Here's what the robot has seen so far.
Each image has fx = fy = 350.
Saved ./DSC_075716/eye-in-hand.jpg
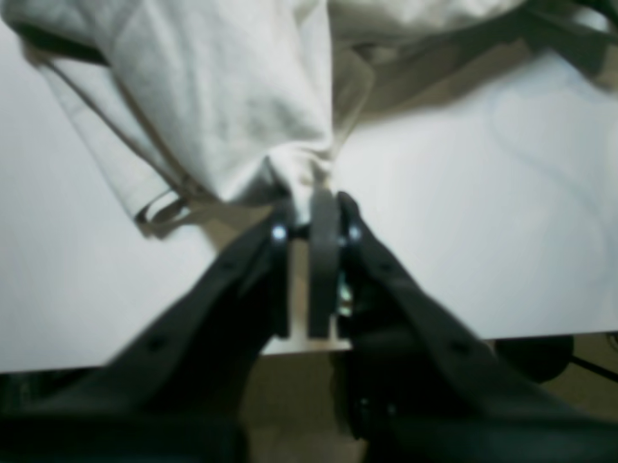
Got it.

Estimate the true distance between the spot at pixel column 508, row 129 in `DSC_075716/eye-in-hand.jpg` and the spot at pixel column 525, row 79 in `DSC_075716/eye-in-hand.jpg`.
approximately 1.2 inches

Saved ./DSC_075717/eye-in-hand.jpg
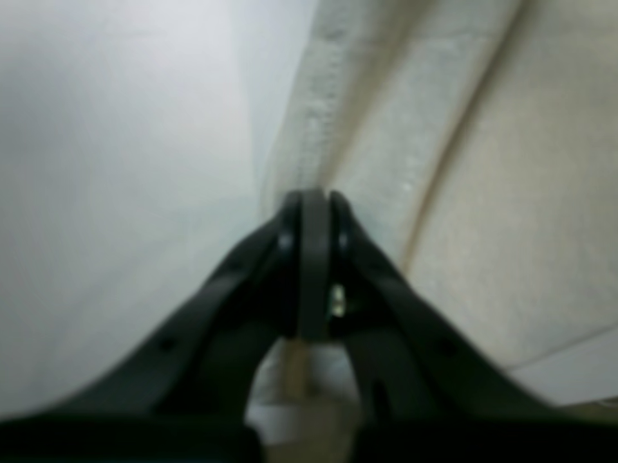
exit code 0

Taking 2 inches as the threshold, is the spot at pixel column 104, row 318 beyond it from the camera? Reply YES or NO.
YES

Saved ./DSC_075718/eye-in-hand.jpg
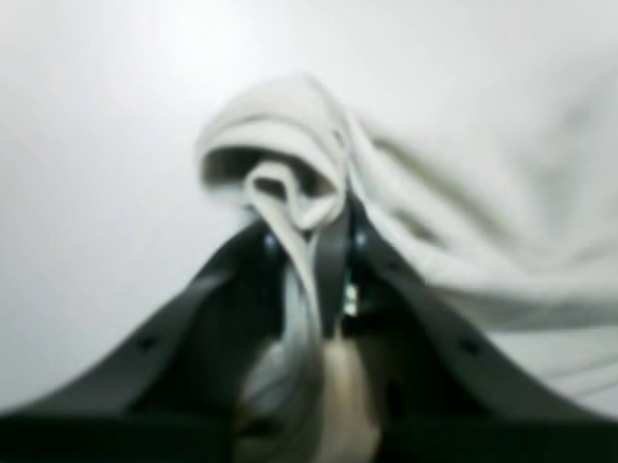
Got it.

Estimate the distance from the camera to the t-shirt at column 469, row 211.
approximately 5.5 inches

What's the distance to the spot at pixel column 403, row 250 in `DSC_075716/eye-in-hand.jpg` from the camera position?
approximately 7.7 inches

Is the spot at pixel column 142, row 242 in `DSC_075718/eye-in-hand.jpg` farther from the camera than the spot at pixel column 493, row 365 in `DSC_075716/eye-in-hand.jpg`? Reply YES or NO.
YES

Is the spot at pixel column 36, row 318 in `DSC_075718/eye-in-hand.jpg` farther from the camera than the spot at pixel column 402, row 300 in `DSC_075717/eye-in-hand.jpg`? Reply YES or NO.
YES

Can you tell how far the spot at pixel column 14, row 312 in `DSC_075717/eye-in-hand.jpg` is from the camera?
approximately 4.8 inches

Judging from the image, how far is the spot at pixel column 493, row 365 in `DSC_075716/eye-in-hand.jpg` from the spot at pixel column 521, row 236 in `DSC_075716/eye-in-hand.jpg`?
approximately 6.6 inches

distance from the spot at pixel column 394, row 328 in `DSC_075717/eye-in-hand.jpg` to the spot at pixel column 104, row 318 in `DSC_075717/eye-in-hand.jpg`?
approximately 4.2 inches

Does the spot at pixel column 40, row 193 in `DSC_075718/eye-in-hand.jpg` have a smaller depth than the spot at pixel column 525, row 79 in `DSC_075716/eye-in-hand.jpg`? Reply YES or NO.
YES

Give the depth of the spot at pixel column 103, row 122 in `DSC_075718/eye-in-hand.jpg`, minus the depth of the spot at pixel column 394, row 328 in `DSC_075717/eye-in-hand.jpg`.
2.0 inches

